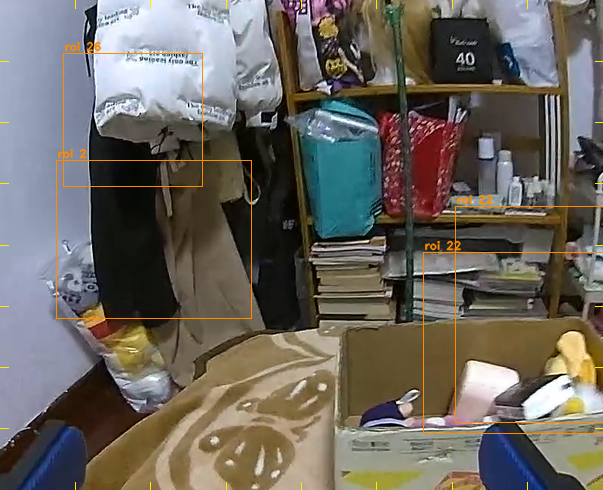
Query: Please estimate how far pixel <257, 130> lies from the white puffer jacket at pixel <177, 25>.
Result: ~52.2 cm
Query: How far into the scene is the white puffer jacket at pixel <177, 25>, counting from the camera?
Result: ~78.3 cm
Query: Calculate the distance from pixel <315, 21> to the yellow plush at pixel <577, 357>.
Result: ~91.5 cm
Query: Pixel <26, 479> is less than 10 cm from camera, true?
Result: Yes
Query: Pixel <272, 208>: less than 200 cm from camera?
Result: Yes
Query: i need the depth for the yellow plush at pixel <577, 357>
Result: ~35.2 cm
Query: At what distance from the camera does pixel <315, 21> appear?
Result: ~99.7 cm
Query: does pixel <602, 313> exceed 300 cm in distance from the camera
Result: No
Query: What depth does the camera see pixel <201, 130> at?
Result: ~100.7 cm
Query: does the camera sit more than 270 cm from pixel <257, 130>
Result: No
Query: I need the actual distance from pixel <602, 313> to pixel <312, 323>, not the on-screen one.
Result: ~89.8 cm
